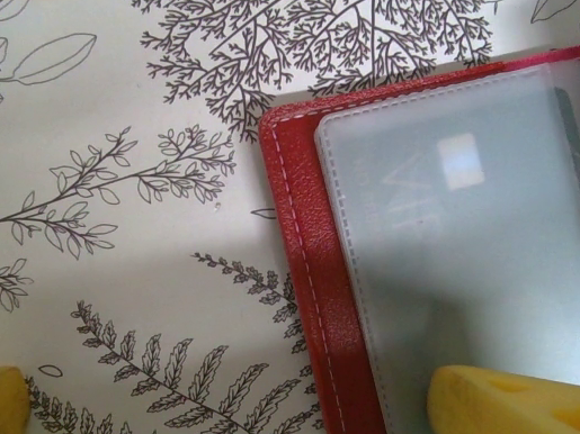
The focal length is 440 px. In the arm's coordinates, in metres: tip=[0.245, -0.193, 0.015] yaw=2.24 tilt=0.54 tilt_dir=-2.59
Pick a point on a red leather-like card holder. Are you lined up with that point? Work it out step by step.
Red leather-like card holder: pixel (305, 291)
Going straight down, the gripper lands at: (242, 379)
Gap right in the image ≈ 0.013 m
Gap up in the image ≈ 0.020 m
Image right, in the arm's axes = (cos(yaw), sin(yaw)) = (cos(2.24), sin(2.24)) = (-0.620, 0.784)
Image up, in the arm's axes = (-sin(yaw), cos(yaw)) = (-0.784, -0.620)
Move = gap right * image right + gap up * image up = 0.013 * (-0.620, 0.784) + 0.020 * (-0.784, -0.620) = (-0.024, -0.002) m
Target = tip + move = (0.245, -0.193) + (-0.024, -0.002) = (0.221, -0.195) m
Length of the move = sqrt((-0.024)^2 + (-0.002)^2) = 0.024 m
Lined up (within 0.02 m)? 0.024 >= 0.02, so no
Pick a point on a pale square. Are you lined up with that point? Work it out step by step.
Pale square: pixel (462, 161)
Going straight down, the gripper lands at: (242, 379)
Gap right in the image ≈ 0.048 m
Gap up in the image ≈ 0.048 m
Image right, in the arm's axes = (cos(yaw), sin(yaw)) = (cos(2.24), sin(2.24)) = (-0.620, 0.784)
Image up, in the arm's axes = (-sin(yaw), cos(yaw)) = (-0.784, -0.620)
Move = gap right * image right + gap up * image up = 0.048 * (-0.620, 0.784) + 0.048 * (-0.784, -0.620) = (-0.067, 0.008) m
Target = tip + move = (0.245, -0.193) + (-0.067, 0.008) = (0.178, -0.185) m
Length of the move = sqrt((-0.067)^2 + 0.008^2) = 0.067 m
Lined up (within 0.02 m)? 0.067 >= 0.02, so no
